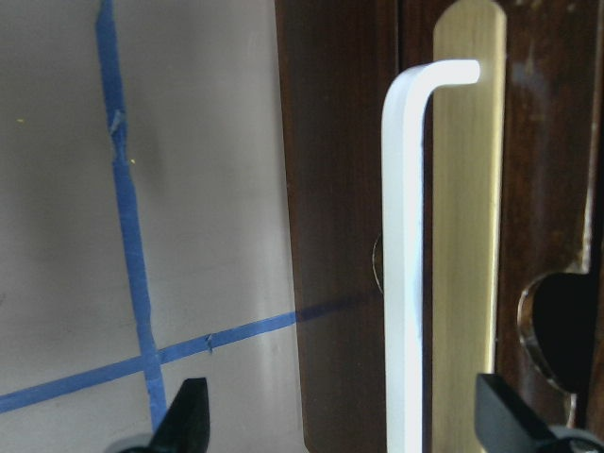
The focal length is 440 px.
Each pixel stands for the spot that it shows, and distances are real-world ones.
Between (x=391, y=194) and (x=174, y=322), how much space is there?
183 millimetres

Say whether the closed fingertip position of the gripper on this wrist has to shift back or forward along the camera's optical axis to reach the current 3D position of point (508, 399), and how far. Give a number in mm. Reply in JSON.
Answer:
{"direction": "back", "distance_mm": 35}

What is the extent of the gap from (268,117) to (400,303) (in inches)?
6.83

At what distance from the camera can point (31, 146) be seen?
0.733 feet

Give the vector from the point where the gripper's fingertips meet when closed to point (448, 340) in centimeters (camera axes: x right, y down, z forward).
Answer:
(4.5, -1.2, 1.6)

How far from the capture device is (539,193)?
0.445 ft

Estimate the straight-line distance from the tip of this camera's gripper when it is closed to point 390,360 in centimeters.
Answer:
2.1

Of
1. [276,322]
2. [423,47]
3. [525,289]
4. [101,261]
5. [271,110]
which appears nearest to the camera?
[525,289]

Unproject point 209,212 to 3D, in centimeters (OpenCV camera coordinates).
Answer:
(-5.9, -1.0, 27.4)

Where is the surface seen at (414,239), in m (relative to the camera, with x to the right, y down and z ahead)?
(0.037, 0.004, 0.146)

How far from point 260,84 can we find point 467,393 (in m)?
0.209

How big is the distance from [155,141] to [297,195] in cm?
9.2

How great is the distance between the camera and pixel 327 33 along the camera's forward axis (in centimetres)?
22.5

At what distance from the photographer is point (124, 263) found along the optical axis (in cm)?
25.4

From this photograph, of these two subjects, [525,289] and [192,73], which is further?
[192,73]

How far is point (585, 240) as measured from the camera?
12.6 cm

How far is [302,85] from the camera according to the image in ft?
0.838

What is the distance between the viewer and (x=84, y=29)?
0.743 ft

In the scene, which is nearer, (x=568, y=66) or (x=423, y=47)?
(x=568, y=66)

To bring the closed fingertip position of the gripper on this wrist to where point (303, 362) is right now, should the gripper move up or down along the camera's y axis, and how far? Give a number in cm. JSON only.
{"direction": "down", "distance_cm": 4.0}

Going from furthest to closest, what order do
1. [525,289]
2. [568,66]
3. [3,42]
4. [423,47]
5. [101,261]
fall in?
[101,261], [3,42], [423,47], [525,289], [568,66]

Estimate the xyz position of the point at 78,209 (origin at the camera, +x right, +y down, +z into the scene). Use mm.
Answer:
(-123, -10, 239)

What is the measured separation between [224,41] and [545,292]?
220 mm

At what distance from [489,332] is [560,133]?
0.072 meters

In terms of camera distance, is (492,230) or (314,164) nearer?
(492,230)

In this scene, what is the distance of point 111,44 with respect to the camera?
0.766 feet

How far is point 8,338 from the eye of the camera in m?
0.232
